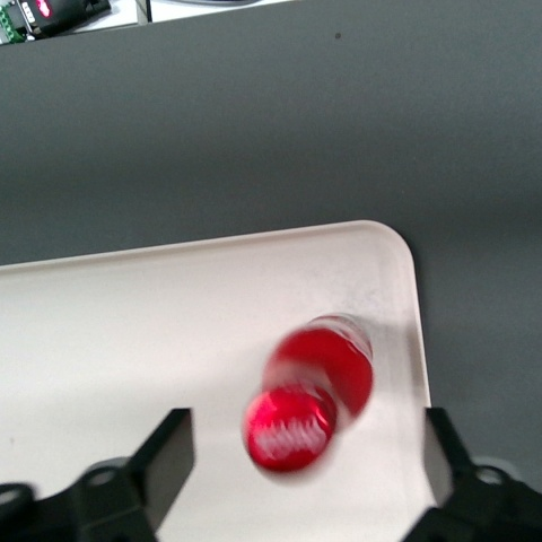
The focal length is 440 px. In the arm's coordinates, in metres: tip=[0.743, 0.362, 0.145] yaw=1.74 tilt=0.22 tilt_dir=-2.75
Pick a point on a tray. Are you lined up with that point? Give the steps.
Tray: at (134, 329)
Spot straight below the gripper: (302, 421)
Offset right in the image ≈ -0.140 m
Offset up in the image ≈ 0.029 m
Image right, in the arm's axes = (cos(yaw), sin(yaw)) = (cos(1.74), sin(1.74)) = (-0.168, 0.986)
Image up, in the arm's axes = (-sin(yaw), cos(yaw)) = (-0.986, -0.168)
Move = offset right × image right + offset up × image up = -0.140 × (-0.168, 0.986) + 0.029 × (-0.986, -0.168) = (-0.005, -0.143) m
Goal = tip + move = (0.743, 0.362) + (-0.005, -0.143) = (0.738, 0.219) m
Distance to move = √((-0.005)² + (-0.143)²) = 0.143 m
Lined up (within 0.02 m)? 0.143 ≥ 0.02, so no
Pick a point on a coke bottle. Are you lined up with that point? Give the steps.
Coke bottle: at (322, 364)
Spot straight below the gripper: (302, 421)
Offset right in the image ≈ 0.005 m
Offset up in the image ≈ 0.016 m
Image right, in the arm's axes = (cos(yaw), sin(yaw)) = (cos(1.74), sin(1.74)) = (-0.168, 0.986)
Image up, in the arm's axes = (-sin(yaw), cos(yaw)) = (-0.986, -0.168)
Move = offset right × image right + offset up × image up = 0.005 × (-0.168, 0.986) + 0.016 × (-0.986, -0.168) = (-0.017, 0.002) m
Goal = tip + move = (0.743, 0.362) + (-0.017, 0.002) = (0.726, 0.364) m
Distance to move = √((-0.017)² + 0.002²) = 0.017 m
Lined up (within 0.02 m)? 0.017 < 0.02, so yes
